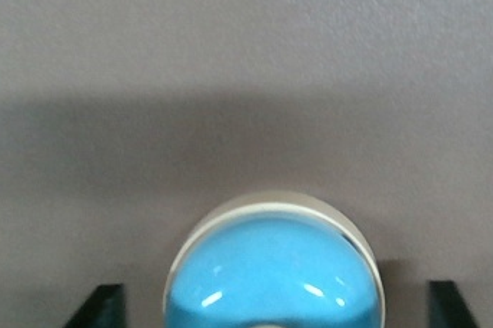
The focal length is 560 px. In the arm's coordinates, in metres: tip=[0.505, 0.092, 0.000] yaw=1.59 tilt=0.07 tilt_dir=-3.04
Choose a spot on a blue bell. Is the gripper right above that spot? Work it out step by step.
Blue bell: at (273, 322)
Where the gripper would land: (276, 297)
Gap right in the picture ~ 0.002 m
Gap up in the picture ~ 0.007 m, ignoring height (the point only appears below the landing spot because of the viewpoint)
Picture right, in the arm's axes = (cos(yaw), sin(yaw)) = (cos(1.59), sin(1.59)) = (-0.019, 1.000)
Picture up, in the arm's axes = (-sin(yaw), cos(yaw)) = (-1.000, -0.019)
Move = gap right * picture right + gap up * picture up = 0.002 * (-0.019, 1.000) + 0.007 * (-1.000, -0.019) = (-0.007, 0.002) m
New position = tip + move = (0.505, 0.092) + (-0.007, 0.002) = (0.498, 0.094) m
Length of the move = sqrt((-0.007)**2 + 0.002**2) = 0.007 m
Lined up (within 0.02 m)? 0.007 < 0.02, so yes
